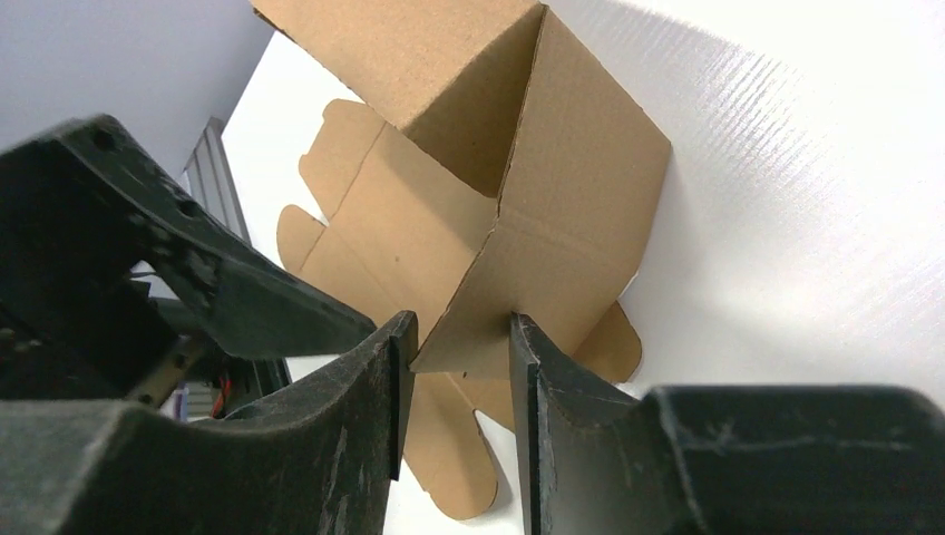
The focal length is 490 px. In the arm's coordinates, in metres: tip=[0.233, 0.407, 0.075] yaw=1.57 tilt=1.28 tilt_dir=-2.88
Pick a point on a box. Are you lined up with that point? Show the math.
Box: at (484, 178)
Spot straight below the gripper: (570, 348)
Error right in the image: about 0.018 m (measured parallel to the ground, though from here the point appears left of the landing spot)
Error up in the image: about 0.039 m
Image right, in the arm's axes = (cos(yaw), sin(yaw)) = (cos(1.57), sin(1.57)) = (0.001, 1.000)
Image up, in the arm's axes = (-sin(yaw), cos(yaw)) = (-1.000, 0.001)
Move = error right * image right + error up * image up = 0.018 * (0.001, 1.000) + 0.039 * (-1.000, 0.001) = (-0.039, 0.018) m
Goal = tip + move = (0.233, 0.407) + (-0.039, 0.018) = (0.194, 0.425) m
Distance to move = sqrt((-0.039)^2 + 0.018^2) = 0.043 m
Lined up (within 0.02 m)? 0.043 >= 0.02, so no
